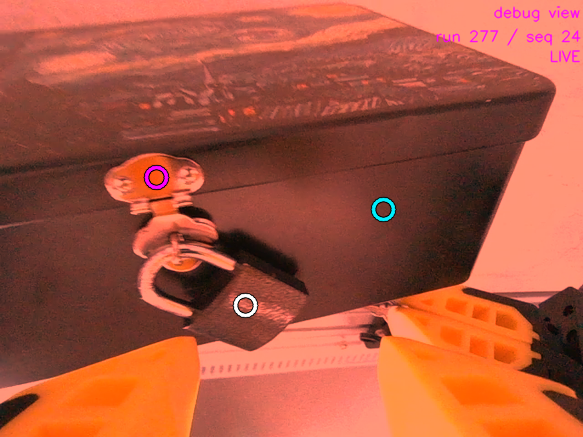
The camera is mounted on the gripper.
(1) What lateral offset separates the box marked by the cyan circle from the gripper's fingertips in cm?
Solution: Best guess: 3.1 centimeters to the right.
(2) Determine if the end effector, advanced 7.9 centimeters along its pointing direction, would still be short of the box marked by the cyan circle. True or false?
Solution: false
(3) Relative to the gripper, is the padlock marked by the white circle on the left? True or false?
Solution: true
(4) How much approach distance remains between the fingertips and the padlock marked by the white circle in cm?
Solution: Estimated 2.0 centimeters.
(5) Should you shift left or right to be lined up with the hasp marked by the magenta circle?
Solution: Left for the hasp marked by the magenta circle.
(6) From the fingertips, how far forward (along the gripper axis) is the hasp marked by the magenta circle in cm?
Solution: The hasp marked by the magenta circle is 1.7 centimeters ahead.
